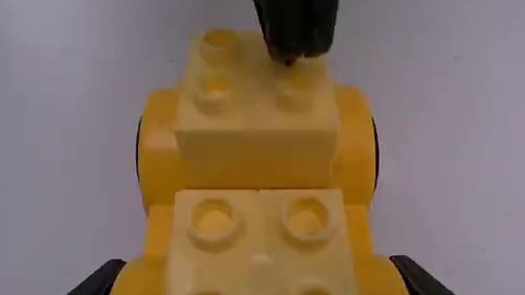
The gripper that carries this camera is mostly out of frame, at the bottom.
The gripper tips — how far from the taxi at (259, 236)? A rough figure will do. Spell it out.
Three centimetres.
